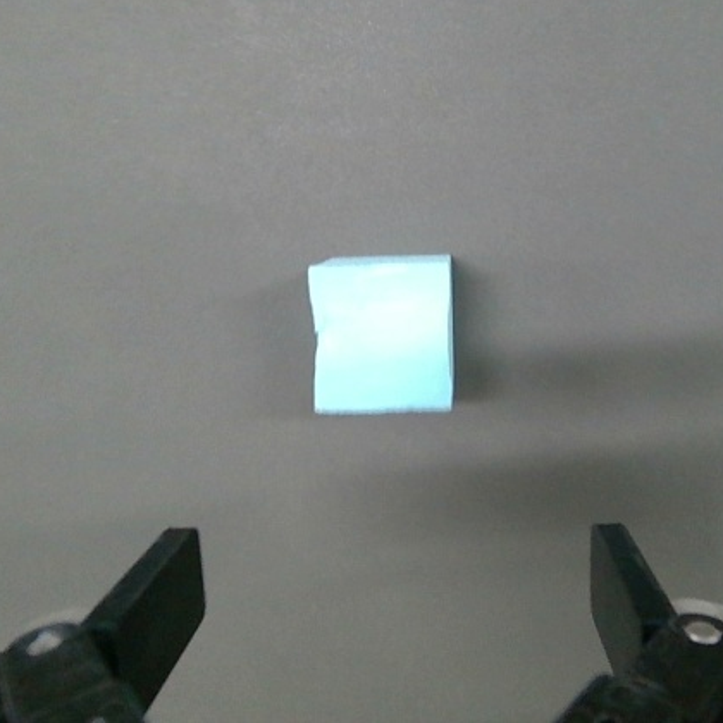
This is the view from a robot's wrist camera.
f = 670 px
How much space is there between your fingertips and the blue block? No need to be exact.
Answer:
That's about 13 cm.
